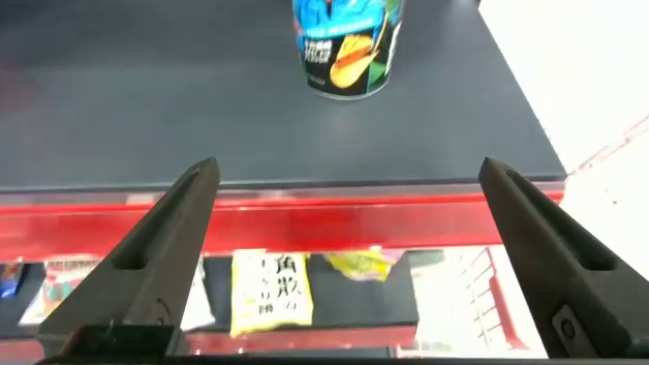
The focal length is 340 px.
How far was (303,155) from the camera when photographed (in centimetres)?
22.0

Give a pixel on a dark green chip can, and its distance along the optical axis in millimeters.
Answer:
(349,41), 210 millimeters

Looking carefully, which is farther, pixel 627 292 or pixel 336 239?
pixel 336 239

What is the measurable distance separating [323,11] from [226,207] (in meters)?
0.13

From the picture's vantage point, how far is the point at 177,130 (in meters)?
0.23

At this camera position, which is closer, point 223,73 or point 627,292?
point 627,292

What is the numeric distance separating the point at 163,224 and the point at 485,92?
9.70 inches

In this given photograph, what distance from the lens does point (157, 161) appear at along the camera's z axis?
216 millimetres

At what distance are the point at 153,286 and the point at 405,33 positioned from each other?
291 millimetres

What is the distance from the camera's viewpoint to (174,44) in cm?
28.2

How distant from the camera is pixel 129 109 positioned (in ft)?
0.79

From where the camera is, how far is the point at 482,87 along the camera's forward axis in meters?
0.26

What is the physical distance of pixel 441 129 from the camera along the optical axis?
0.764ft

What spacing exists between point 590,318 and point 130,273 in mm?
99

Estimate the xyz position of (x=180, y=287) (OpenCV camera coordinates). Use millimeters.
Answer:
(-38, 28, 89)

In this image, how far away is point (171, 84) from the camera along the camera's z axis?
0.839 feet

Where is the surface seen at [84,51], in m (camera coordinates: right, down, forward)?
(-0.199, -0.109, 0.275)

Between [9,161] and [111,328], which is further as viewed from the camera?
[9,161]
